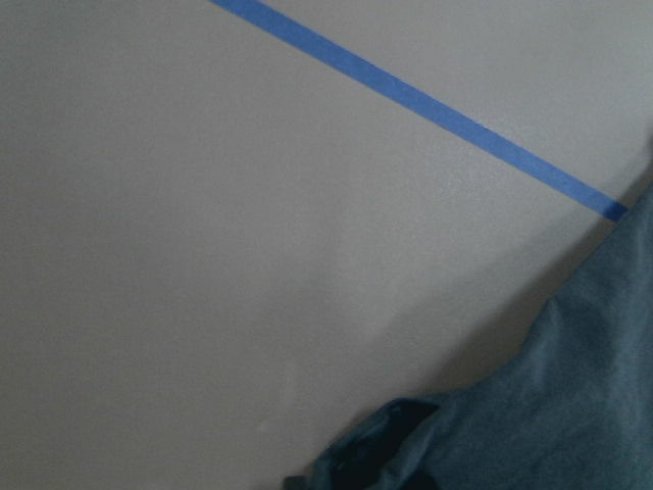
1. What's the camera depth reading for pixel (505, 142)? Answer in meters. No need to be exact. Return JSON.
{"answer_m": 0.21}
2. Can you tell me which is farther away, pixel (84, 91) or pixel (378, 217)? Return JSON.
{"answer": "pixel (378, 217)"}
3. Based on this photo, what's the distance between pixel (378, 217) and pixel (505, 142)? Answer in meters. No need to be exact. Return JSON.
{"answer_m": 0.07}
